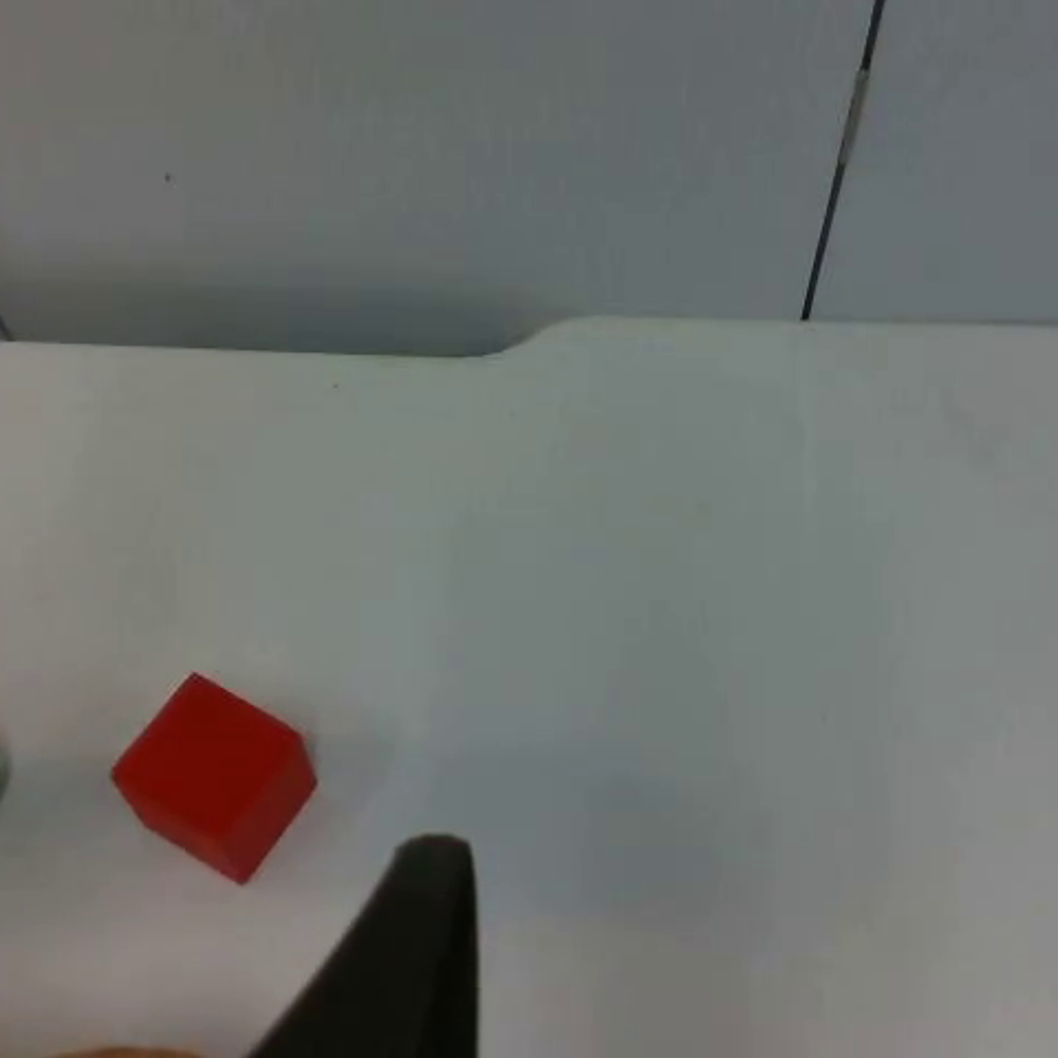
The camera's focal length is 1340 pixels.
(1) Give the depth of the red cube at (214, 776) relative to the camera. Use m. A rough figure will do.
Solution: 0.47 m
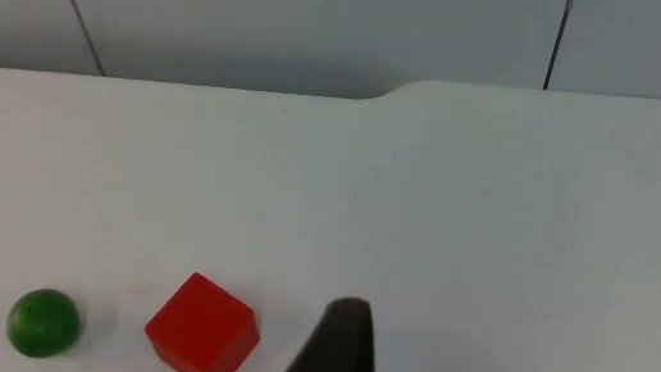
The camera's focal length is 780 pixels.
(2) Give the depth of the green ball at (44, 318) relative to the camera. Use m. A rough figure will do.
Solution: 0.50 m
